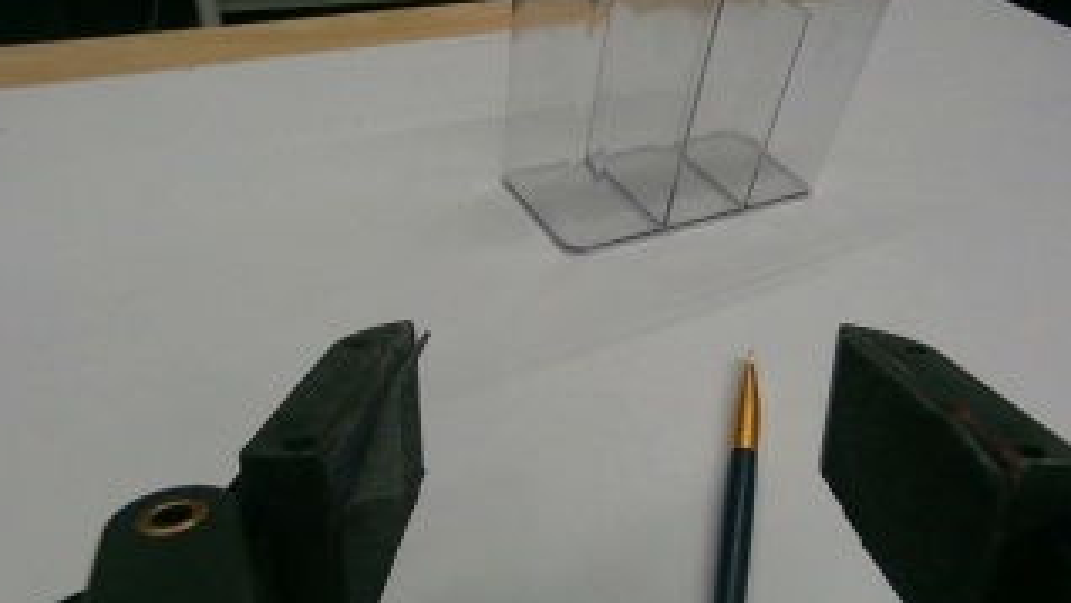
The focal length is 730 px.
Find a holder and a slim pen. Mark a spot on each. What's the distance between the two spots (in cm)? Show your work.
Holder: pixel (692, 42), depth: about 22.9 cm
Slim pen: pixel (732, 560), depth: about 17.9 cm
Gap in the image plane: about 14.8 cm
Depth gap = 22.9 - 17.9 = 5.0 cm
Straight-line distance = sqrt(gap in the image plane^2 + depth gap^2) = sqrt(14.8^2 + 5.0^2) = 15.6 cm
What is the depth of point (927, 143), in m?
0.378
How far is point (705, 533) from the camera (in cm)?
18.7
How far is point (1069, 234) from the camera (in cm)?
32.6
